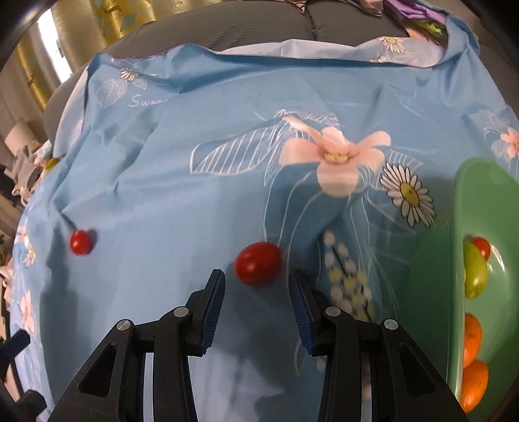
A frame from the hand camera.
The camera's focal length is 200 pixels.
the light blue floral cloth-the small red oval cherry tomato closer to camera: the small red oval cherry tomato
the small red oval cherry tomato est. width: 1 in
